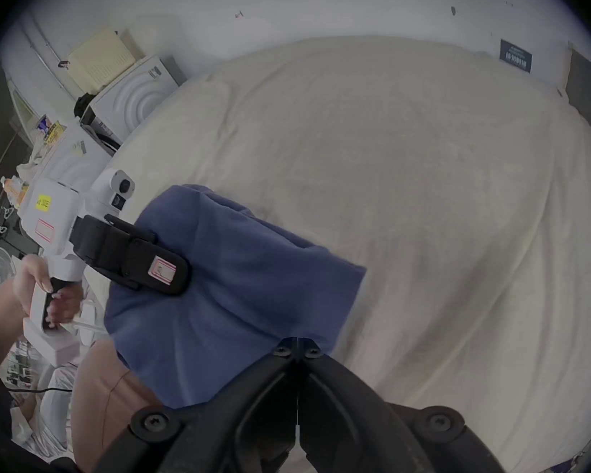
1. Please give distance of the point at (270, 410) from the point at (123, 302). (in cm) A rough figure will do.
20 centimeters or so.
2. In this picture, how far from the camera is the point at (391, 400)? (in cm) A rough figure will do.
The depth is 10 centimeters.
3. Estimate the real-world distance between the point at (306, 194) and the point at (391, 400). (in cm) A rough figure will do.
My estimate is 19 centimeters.
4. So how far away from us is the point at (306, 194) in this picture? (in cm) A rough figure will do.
20 centimeters from the camera.
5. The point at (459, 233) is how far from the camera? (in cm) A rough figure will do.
Somewhere near 14 centimeters.
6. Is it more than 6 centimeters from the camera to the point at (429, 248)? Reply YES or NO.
YES.
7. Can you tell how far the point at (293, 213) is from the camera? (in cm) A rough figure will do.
Close to 20 centimeters.
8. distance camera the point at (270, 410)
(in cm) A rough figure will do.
About 6 centimeters from the camera.
